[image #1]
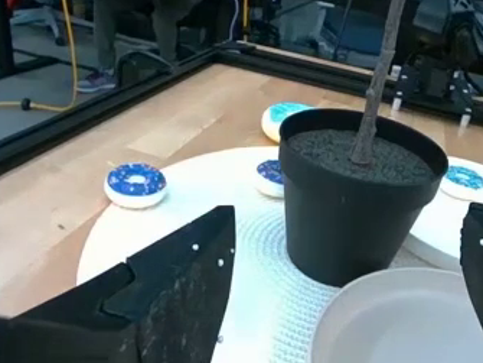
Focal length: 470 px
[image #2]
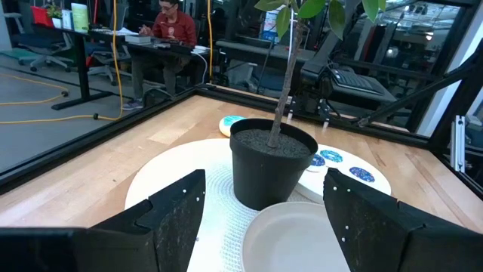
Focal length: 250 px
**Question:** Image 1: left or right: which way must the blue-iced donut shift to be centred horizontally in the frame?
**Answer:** right

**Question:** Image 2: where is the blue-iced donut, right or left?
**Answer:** right

